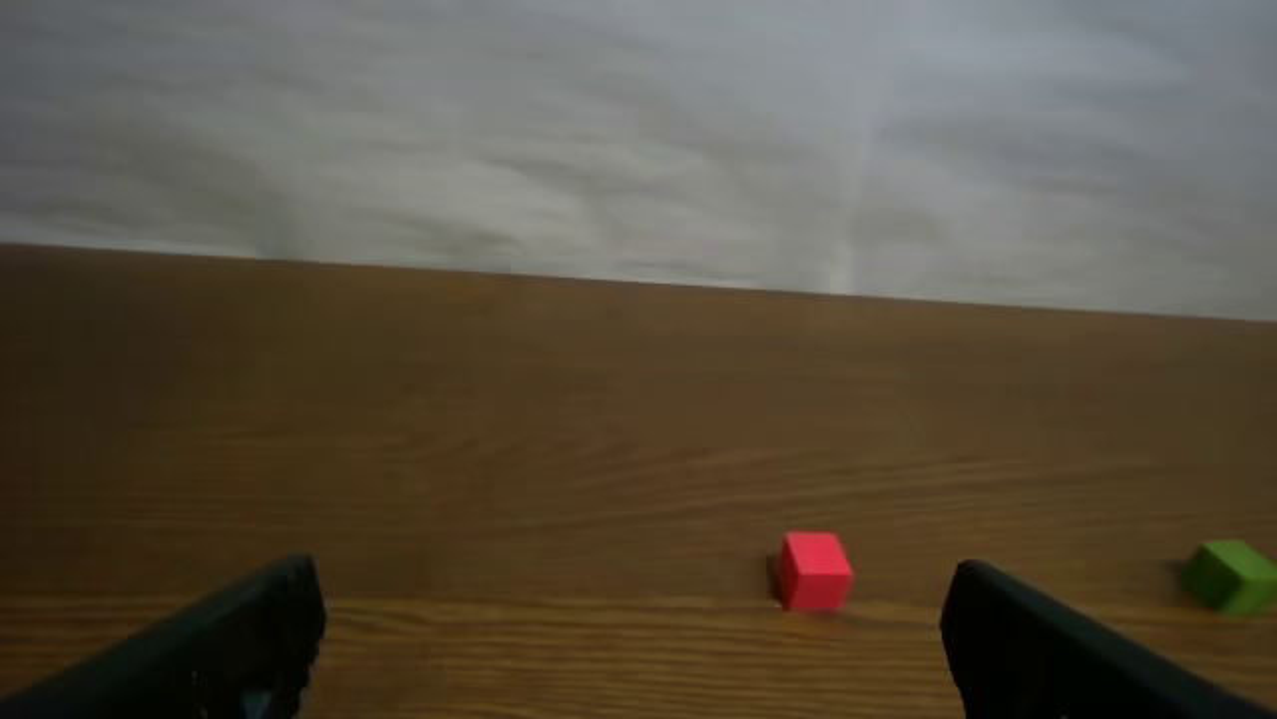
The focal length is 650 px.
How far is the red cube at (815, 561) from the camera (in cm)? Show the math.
True size ≈ 3.6 cm
Opposite edges: (815, 534), (815, 610)
Size in pixels = 610 − 534 = 76 px
Distance = focal length × true size / size in pixels = 650 × 3.6 / 76 = 30.8 cm
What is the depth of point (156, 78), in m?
0.528
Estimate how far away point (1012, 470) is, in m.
0.434
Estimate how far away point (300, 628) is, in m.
0.095
